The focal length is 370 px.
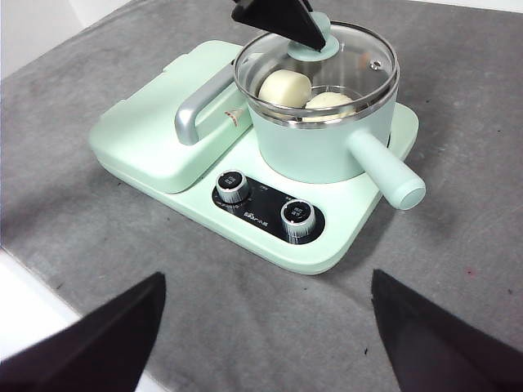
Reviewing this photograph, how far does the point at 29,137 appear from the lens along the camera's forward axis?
2.060 feet

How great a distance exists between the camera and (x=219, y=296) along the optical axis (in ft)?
1.28

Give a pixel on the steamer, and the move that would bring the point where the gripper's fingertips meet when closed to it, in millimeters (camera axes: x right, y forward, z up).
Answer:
(316, 142), offset (44, 225, 79)

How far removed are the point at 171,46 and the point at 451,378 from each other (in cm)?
80.1

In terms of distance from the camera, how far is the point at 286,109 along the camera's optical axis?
1.100 ft

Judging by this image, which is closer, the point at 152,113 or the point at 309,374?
the point at 309,374

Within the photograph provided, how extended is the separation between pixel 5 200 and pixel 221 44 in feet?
1.28

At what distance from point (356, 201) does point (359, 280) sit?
0.08 m

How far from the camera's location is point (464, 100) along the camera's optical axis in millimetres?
523

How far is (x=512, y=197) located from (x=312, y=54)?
27.2cm

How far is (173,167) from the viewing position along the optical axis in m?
0.40

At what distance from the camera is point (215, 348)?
0.36 meters

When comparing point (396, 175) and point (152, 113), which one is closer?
point (396, 175)

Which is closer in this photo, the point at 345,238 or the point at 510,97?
the point at 345,238

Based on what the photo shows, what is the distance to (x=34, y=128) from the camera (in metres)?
0.64

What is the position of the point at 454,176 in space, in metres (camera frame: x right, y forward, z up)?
(0.223, 0.443, 0.023)

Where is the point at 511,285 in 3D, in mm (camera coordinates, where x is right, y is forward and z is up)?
(231, 351, -86)

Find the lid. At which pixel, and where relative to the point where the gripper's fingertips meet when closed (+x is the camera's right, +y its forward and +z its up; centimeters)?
(352, 50), offset (8.8, 26.6, 18.2)

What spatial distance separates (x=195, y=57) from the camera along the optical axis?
0.54 metres
